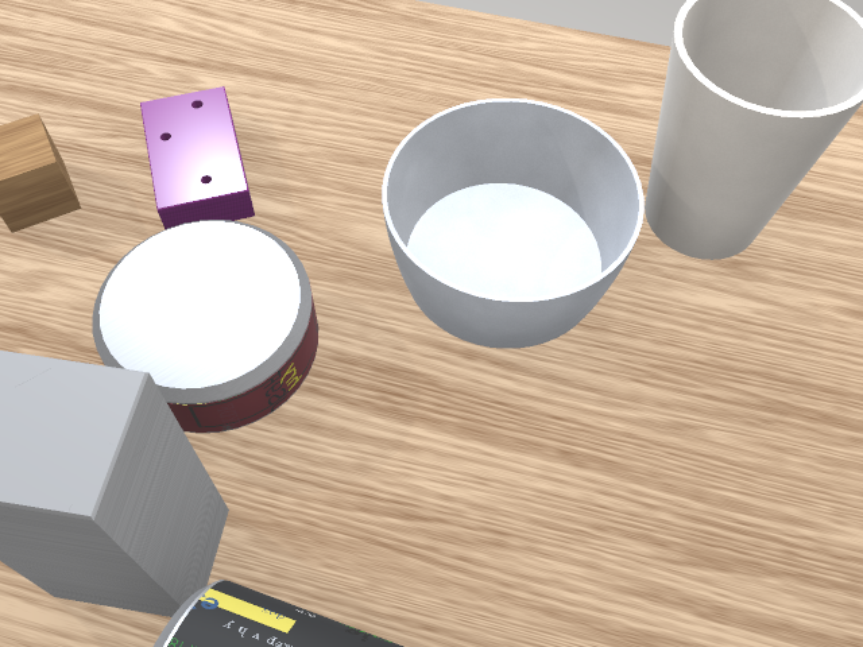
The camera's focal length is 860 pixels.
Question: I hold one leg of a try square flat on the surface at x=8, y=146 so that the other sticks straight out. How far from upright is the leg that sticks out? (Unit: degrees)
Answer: 0°

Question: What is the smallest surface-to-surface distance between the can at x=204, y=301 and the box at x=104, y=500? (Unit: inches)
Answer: 1.1 inches

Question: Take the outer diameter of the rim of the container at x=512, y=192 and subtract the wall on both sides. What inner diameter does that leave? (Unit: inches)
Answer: 4.0 inches

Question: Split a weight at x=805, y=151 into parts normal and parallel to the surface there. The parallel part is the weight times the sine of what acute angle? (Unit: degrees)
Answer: 83°

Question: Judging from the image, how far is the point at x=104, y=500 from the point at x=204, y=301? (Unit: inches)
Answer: 5.1 inches

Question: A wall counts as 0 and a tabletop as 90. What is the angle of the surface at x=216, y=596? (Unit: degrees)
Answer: 41°

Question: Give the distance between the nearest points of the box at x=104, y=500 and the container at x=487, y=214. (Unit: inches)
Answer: 4.2 inches

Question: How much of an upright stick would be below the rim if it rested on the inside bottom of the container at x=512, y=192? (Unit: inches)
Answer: 1.8 inches

